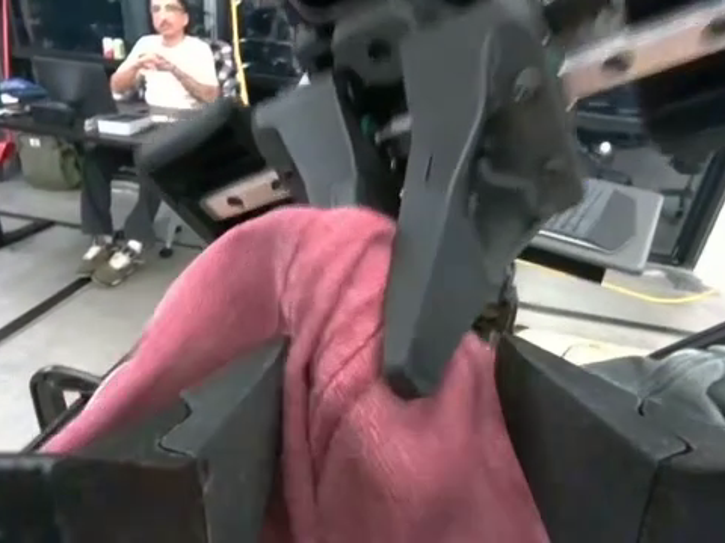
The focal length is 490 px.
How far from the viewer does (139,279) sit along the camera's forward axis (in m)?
2.473

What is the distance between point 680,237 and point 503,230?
369.7cm

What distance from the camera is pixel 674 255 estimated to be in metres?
3.243

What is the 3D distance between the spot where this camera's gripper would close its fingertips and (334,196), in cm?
4.3

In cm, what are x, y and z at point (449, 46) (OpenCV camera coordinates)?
(2.0, -5.2, 11.4)

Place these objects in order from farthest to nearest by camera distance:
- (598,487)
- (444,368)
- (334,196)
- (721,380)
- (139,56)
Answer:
1. (139,56)
2. (721,380)
3. (334,196)
4. (444,368)
5. (598,487)

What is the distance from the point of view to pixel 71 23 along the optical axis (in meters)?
3.218

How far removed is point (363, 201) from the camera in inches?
4.62

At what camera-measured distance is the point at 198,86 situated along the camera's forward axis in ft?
8.257

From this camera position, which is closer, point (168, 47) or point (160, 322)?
point (160, 322)

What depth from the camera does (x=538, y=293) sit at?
2.726 m

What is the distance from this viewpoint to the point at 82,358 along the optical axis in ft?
6.146

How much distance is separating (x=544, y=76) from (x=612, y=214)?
3.483 ft

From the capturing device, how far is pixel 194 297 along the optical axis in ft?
0.325

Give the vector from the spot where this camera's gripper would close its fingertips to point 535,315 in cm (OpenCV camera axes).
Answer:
(87.0, 20.6, 239.3)

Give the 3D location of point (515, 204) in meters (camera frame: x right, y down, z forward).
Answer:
(0.039, -0.017, 0.125)

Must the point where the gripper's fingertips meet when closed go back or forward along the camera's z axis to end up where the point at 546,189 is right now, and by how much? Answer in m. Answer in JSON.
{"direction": "forward", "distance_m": 0.025}

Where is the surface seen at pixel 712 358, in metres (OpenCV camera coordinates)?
(0.234, 0.058, 0.330)

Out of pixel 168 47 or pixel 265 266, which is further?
pixel 168 47

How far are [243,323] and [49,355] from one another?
2.153 meters

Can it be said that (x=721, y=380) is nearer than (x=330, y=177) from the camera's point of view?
No

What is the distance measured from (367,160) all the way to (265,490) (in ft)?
0.271

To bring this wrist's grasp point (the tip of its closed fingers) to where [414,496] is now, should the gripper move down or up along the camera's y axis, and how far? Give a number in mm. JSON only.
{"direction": "down", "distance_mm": 21}

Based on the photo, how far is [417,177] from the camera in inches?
4.18

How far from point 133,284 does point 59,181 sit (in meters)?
1.294

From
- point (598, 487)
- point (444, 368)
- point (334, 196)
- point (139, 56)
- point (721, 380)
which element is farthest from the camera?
point (139, 56)

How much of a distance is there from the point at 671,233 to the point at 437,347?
12.308 feet
